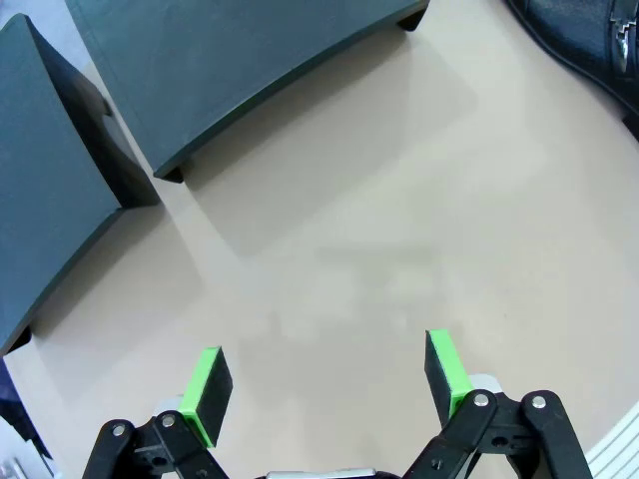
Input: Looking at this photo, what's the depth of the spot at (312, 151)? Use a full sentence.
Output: The estimated depth of the spot at (312, 151) from the camera is 0.260 m.
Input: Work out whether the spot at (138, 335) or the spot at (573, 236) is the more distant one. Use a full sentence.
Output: Of the spot at (138, 335) and the spot at (573, 236), the one farther from the camera is the spot at (138, 335).
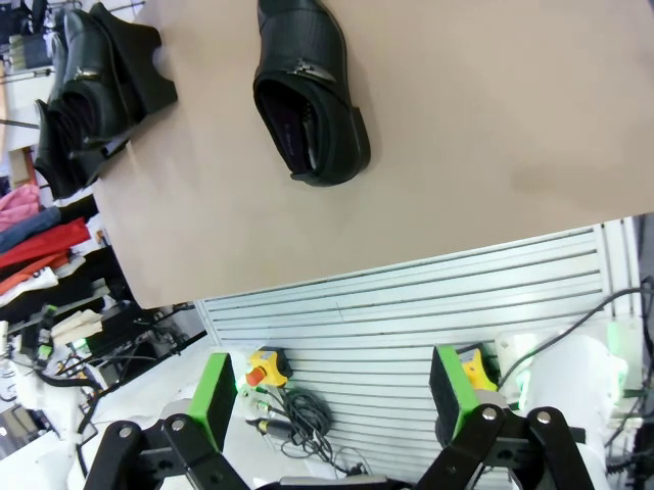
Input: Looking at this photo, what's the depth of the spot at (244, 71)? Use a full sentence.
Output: The estimated depth of the spot at (244, 71) from the camera is 0.472 m.
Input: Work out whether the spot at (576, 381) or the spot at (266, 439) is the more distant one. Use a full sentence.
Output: Of the spot at (576, 381) and the spot at (266, 439), the one farther from the camera is the spot at (266, 439).
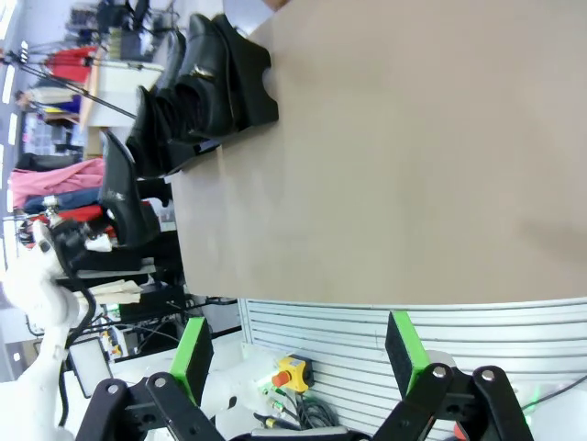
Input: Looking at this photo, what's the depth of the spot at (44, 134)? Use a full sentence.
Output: The estimated depth of the spot at (44, 134) from the camera is 4.528 m.
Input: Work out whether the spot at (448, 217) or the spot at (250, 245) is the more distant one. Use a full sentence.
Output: Of the spot at (448, 217) and the spot at (250, 245), the one farther from the camera is the spot at (250, 245).
